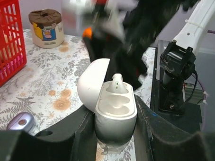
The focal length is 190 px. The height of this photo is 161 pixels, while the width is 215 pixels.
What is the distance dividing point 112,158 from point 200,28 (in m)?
0.360

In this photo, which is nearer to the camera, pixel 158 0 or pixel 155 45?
pixel 158 0

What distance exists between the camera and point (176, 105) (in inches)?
19.78

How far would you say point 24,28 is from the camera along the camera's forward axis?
885mm

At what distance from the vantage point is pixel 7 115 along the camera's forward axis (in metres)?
0.481

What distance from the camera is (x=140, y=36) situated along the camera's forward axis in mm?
257

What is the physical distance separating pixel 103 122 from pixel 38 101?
0.460 metres

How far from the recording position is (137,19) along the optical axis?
10.26 inches

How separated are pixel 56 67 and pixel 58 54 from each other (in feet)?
0.259

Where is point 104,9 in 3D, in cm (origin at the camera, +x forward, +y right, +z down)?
(19.8, -0.3, -7.7)

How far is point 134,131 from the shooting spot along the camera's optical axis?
0.111 meters

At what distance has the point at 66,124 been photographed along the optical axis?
88 mm

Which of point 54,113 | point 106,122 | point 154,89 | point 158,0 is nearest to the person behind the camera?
point 106,122

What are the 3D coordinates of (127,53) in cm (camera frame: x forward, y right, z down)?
(23.5, 2.6, -3.4)

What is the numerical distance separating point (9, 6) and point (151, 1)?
16.93 inches

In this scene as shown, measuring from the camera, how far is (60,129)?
0.080 m

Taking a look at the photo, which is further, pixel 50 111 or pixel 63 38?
pixel 63 38
